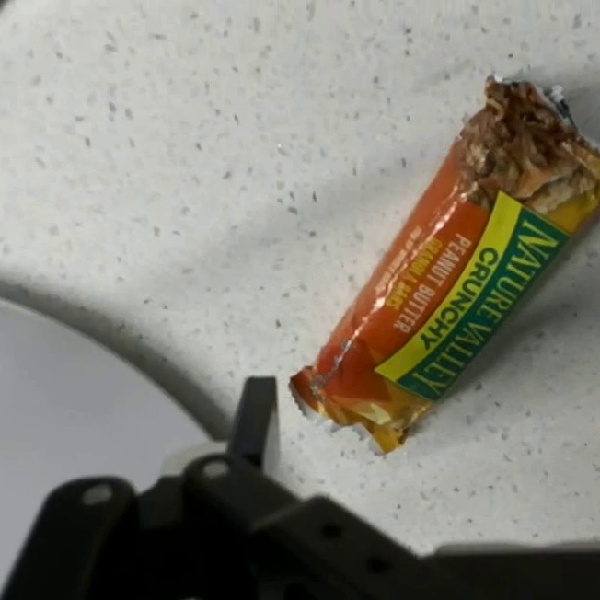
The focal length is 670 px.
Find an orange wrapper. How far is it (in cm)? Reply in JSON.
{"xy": [525, 180], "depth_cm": 18.5}
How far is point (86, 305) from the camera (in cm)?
23.6
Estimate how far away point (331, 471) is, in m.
0.26
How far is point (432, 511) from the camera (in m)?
0.26
